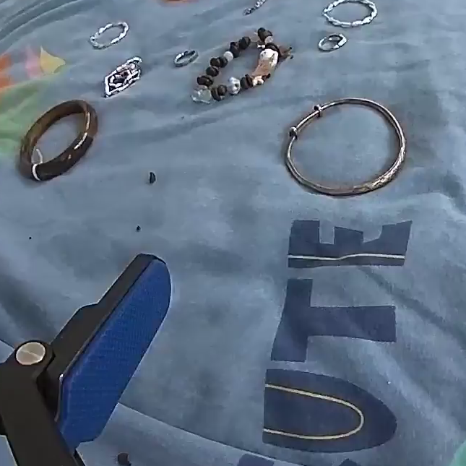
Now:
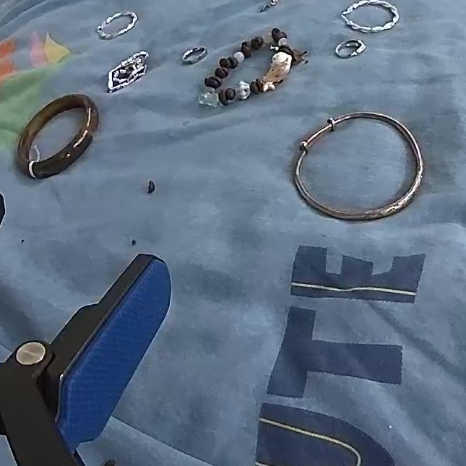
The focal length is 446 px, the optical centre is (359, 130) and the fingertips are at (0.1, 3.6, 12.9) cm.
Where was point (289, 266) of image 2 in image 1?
[285, 240]
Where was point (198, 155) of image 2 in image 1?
[194, 147]
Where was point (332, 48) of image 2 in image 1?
[316, 43]
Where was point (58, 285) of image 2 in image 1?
[66, 275]
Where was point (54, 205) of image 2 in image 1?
[58, 202]
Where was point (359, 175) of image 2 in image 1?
[346, 154]
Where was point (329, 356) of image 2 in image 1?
[327, 320]
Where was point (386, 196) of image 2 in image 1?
[372, 171]
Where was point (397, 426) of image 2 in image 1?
[395, 383]
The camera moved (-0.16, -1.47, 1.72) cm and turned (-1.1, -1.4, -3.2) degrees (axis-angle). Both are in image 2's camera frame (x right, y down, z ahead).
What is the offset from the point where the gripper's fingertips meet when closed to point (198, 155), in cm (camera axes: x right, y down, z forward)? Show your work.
Match in image 1: (194, 147)
Lens distortion: small
Without the rotation = (194, 147) rotated by (1.1, 1.4, 3.2) degrees = (206, 129)
Shift in y = 129 − 155 = -26 px
Pixels from centre = 129 − 130 = -1 px
Depth = (focal length × move down − pixels from centre × move ahead) ÷ shift = (446 × (-1.47) − (-1) × 1.72) ÷ (-26) = (-655.62 − (-1.72)) ÷ (-26) = -653.9 ÷ (-26) = 25.1 cm
Right of the camera ≈ -9.5 cm
Down from the camera ≈ 1.5 cm
From the fingertips = (right, down, depth) − fingertips = (-9.5, 1.5, 25.1) − (0.1, 3.6, 12.9) = (-9.6, -2.1, 12.2) cm
If I closed now, would that point be between the fingertips? no
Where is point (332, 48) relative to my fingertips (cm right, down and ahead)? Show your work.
Match in image 1: (316, 43)
Lens distortion: small
Without the rotation = (316, 43) rotated by (1.1, 1.4, 3.2) degrees = (332, 32)
Shift in y = 32 − 48 = -16 px
Pixels from centre = 32 − 130 = -98 px
Depth = (focal length × move down − pixels from centre × move ahead) ÷ shift = (446 × (-1.47) − (-98) × 1.72) ÷ (-16) = (-655.62 − (-168.56)) ÷ (-16) = -487.06 ÷ (-16) = 30.4 cm
Right of the camera = (x − centre x) × depth ÷ focal length = (332 − 359) × 30.4 ÷ 446 = -1.8 cm
Down from the camera = (y − centre y) × depth ÷ focal length = (48 − 130) × 30.4 ÷ 446 = -5.6 cm
From the fingertips = (right, down, depth) − fingertips = (-1.8, -5.6, 30.4) − (0.1, 3.6, 12.9) = (-1.9, -9.2, 17.5) cm
If I closed now, would that point be between the fingertips? no
